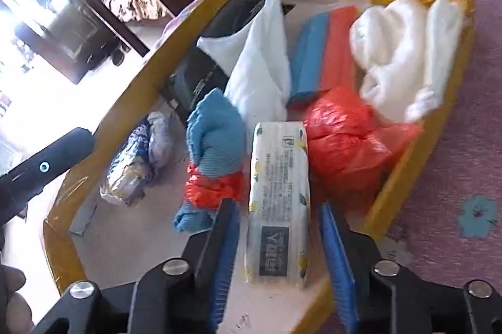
With the camera as the reference point, is the yellow-rimmed box at (431, 124) farther or closer than the black pouch? -> closer
Camera directions only: what left/right, up/down and forward/back move takes the black pouch at (200, 73) to the blue cloth at (213, 138)? (Unit: mm) -> right: 24, down: 47 and back: 63
In image coordinates, must the blue-and-red pack at (324, 58) move up or down to reach the white tissue pack at (277, 204)? -> down
If the robot picked up the yellow-rimmed box at (431, 124), which horizontal direction would it need to carry it to reach the red plastic bag at (345, 138)? -> left
Horizontally in the image, is the blue-and-red pack at (324, 58) on the left or the right of the black pouch? -> right
Relative to the white tissue pack at (277, 204), is the white towel at (400, 58) on the left or the right in the image? -> right
When the yellow-rimmed box at (431, 124) is moved to the white towel at (400, 58), is the motion up or down in the image? -> up
